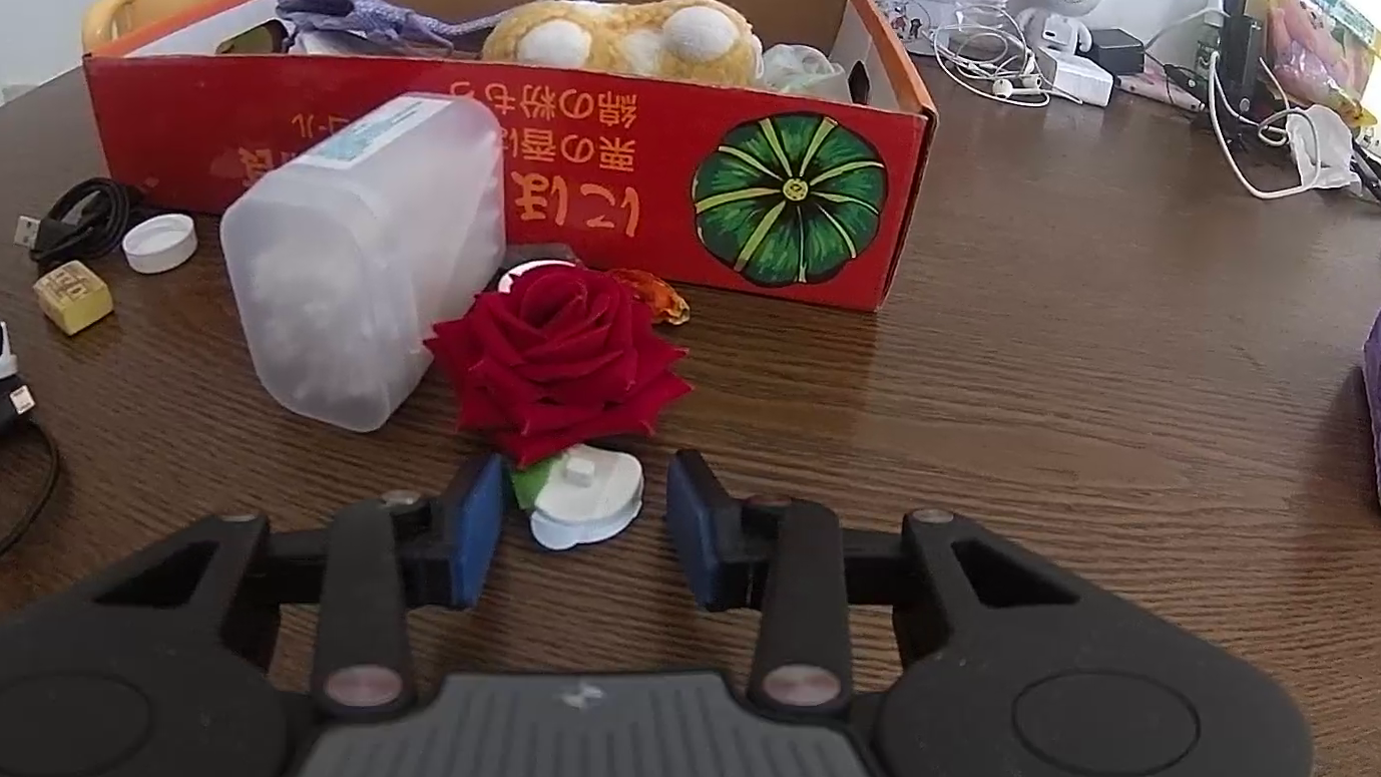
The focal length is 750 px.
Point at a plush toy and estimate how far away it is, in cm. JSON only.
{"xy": [634, 39], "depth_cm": 24.8}
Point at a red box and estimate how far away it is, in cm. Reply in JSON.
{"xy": [795, 200], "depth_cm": 21.9}
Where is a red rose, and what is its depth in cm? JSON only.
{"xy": [562, 360], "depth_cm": 16.7}
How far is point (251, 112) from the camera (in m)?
0.247
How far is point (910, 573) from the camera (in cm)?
8.1
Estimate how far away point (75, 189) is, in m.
0.265
